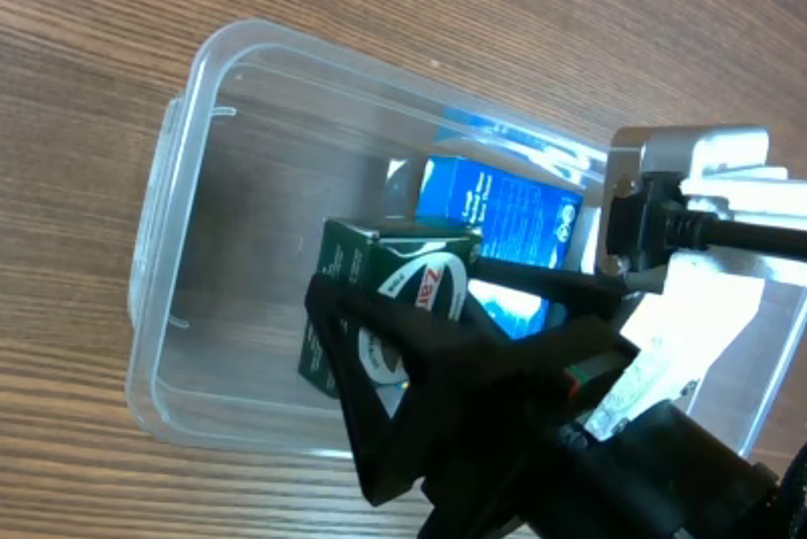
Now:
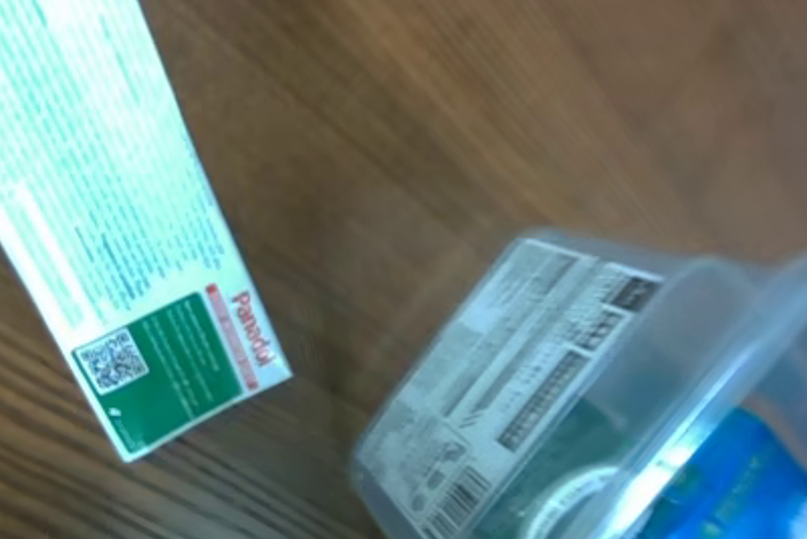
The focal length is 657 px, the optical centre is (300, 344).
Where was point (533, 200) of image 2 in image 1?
[176, 67]
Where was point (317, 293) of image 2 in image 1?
[38, 207]
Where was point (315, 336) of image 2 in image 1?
[55, 237]
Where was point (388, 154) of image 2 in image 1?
[31, 85]
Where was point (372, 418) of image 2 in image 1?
[140, 281]
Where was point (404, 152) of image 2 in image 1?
[43, 78]
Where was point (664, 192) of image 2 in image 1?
[297, 9]
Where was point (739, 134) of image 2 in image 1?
out of view
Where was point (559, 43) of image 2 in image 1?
out of view
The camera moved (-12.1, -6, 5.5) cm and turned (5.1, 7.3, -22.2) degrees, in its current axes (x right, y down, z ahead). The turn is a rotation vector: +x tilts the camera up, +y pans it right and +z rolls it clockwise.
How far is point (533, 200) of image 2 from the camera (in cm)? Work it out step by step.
Match in image 1: (176, 67)
Lens distortion: small
Without the rotation = (176, 67) rotated by (-5.1, -7.3, 22.2) degrees = (198, 86)
Disparity in x = 198 − 533 = -335 px
Pixels from centre = 198 − 300 = -102 px
Depth = (focal length × move right − pixels from centre × move ahead) ÷ disparity = (657 × (-12.1) − (-102) × 5.5) ÷ (-335) = (-7949.7 − (-561)) ÷ (-335) = -7388.7 ÷ (-335) = 22.1 cm
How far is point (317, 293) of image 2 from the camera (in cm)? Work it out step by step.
Match in image 1: (38, 207)
Lens distortion: small
Without the rotation = (38, 207) rotated by (-5.1, -7.3, 22.2) degrees = (9, 152)
Disparity in x = 9 − 317 = -308 px
Pixels from centre = 9 − 300 = -291 px
Depth = (focal length × move right − pixels from centre × move ahead) ÷ disparity = (657 × (-12.1) − (-291) × 5.5) ÷ (-308) = (-7949.7 − (-1600.5)) ÷ (-308) = -6349.2 ÷ (-308) = 20.6 cm
